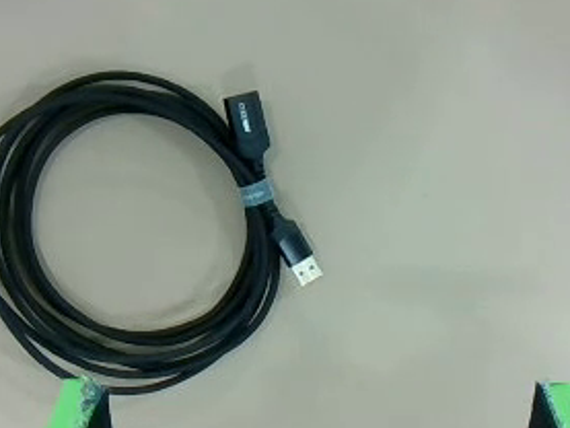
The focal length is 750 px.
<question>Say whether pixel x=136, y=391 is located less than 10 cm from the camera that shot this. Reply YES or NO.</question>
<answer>NO.</answer>
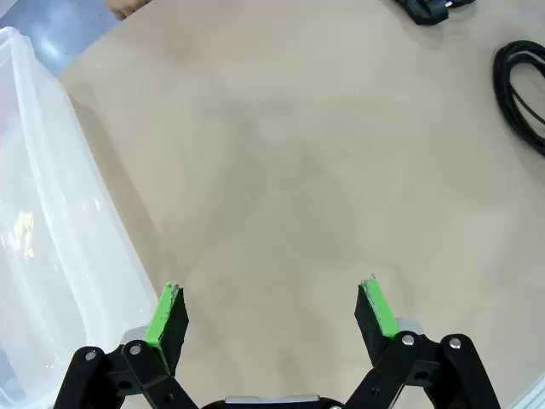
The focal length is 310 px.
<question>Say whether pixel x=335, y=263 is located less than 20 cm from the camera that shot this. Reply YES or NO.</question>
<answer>NO.</answer>
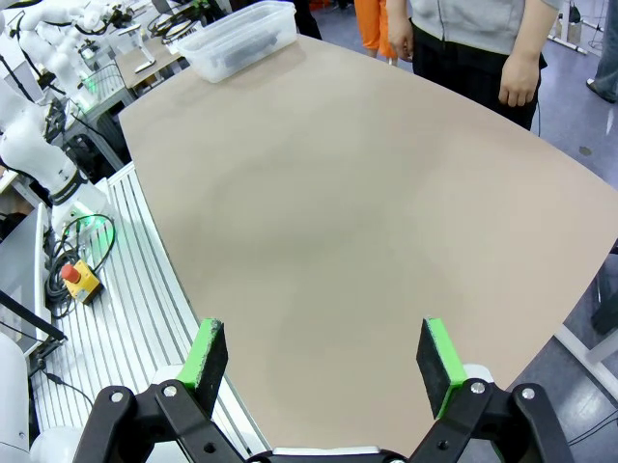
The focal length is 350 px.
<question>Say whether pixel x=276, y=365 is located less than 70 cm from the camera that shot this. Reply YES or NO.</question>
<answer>YES.</answer>
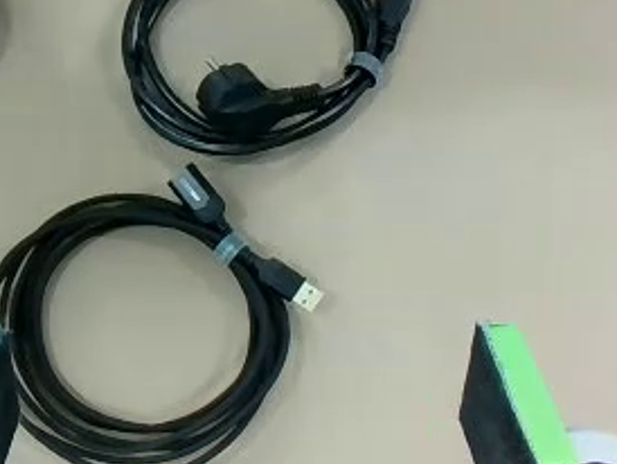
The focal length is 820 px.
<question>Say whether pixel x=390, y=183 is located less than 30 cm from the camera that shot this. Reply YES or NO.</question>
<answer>NO.</answer>
